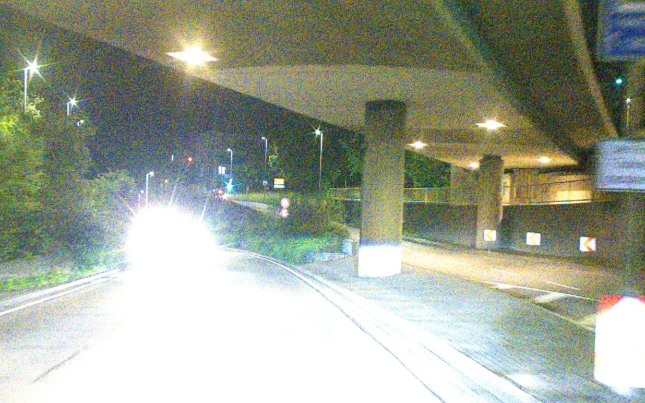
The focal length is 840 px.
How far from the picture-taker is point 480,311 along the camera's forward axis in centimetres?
1525

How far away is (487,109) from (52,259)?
14426 millimetres

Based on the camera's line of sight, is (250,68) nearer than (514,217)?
Yes

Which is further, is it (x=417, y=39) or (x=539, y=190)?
(x=539, y=190)

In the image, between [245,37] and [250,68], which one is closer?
[245,37]

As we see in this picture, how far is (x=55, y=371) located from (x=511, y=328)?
6740 millimetres

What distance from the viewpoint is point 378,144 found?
2661cm

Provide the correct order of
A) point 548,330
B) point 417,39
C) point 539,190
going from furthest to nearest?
point 539,190, point 417,39, point 548,330

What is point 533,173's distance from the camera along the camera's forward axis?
53839 millimetres

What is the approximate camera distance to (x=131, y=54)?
20.3 meters

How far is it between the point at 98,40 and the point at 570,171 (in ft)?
120

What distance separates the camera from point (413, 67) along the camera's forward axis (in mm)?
20497

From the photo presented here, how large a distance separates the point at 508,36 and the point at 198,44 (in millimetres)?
7538

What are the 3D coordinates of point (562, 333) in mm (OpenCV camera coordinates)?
(3377, 1778, 11947)

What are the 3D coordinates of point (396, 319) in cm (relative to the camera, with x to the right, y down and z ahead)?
(126, 192, 1442)

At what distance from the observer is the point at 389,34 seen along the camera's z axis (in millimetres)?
17011

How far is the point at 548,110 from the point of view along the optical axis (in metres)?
32.9

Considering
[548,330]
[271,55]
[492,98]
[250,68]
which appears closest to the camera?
[548,330]

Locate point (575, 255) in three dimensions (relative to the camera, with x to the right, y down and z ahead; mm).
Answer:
(11327, 2305, 38147)

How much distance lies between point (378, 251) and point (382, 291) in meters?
5.68

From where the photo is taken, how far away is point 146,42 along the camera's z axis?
18.9 m

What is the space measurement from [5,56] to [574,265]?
105 ft

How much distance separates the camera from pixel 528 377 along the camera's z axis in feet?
27.6
